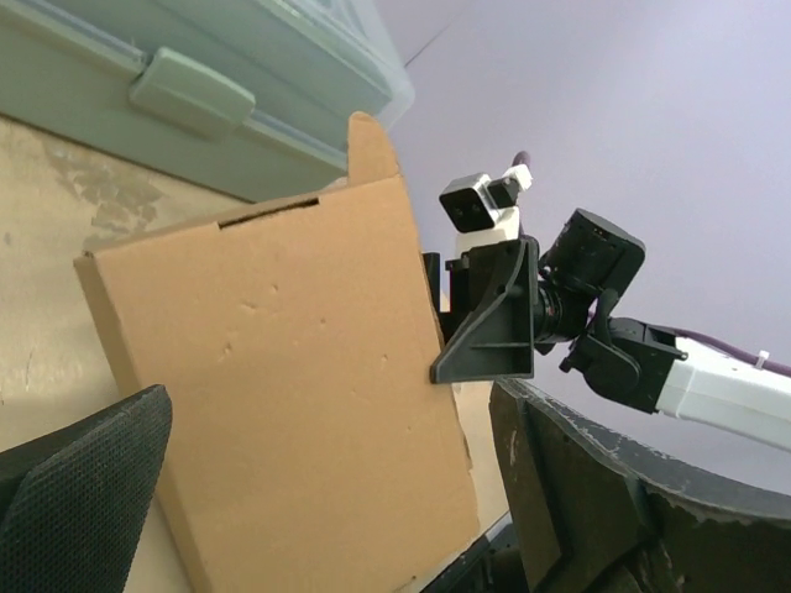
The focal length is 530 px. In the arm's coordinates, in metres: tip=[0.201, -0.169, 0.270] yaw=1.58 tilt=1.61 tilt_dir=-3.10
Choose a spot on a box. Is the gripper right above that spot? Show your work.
Box: at (293, 372)
Spot straight below the gripper: below the picture
Gap right in the picture ≈ 0.057 m
Gap up in the picture ≈ 0.092 m
Picture right, in the arm's axes = (cos(yaw), sin(yaw)) = (cos(1.58), sin(1.58)) = (-0.009, 1.000)
Picture up, in the arm's axes = (-sin(yaw), cos(yaw)) = (-1.000, -0.009)
Move = gap right × picture right + gap up × picture up = 0.057 × (-0.009, 1.000) + 0.092 × (-1.000, -0.009) = (-0.093, 0.056) m
New position = tip + move = (0.201, -0.169) + (-0.093, 0.056) = (0.108, -0.113) m
Distance to move = √((-0.093)² + 0.056²) = 0.109 m
Lined up (within 0.02 m)? 0.109 ≥ 0.02, so no
